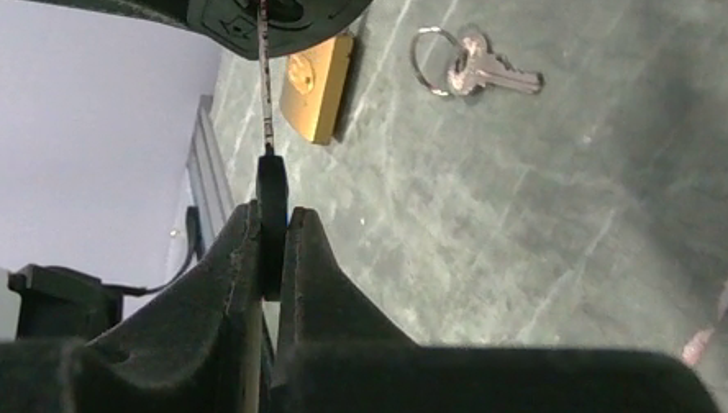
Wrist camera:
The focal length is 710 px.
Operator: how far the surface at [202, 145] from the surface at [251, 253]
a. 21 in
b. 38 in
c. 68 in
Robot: a
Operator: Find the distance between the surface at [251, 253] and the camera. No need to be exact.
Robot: 4 in
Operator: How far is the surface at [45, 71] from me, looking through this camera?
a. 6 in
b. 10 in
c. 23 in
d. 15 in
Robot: c
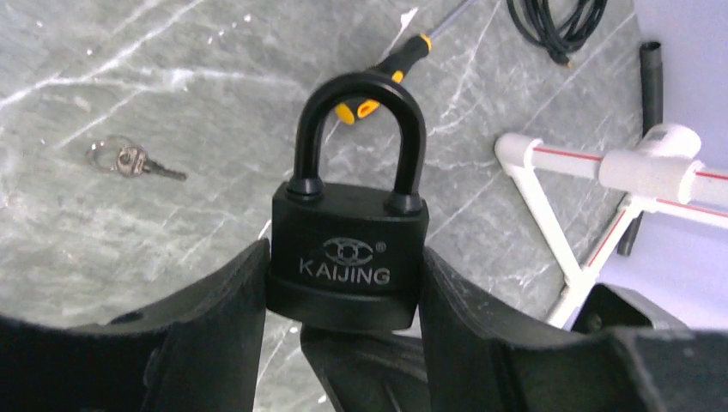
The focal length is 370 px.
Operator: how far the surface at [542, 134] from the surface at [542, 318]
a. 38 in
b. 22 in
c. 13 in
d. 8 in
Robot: c
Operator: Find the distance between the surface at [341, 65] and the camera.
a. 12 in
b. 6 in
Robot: a
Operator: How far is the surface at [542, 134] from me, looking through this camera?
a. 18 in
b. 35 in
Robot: a
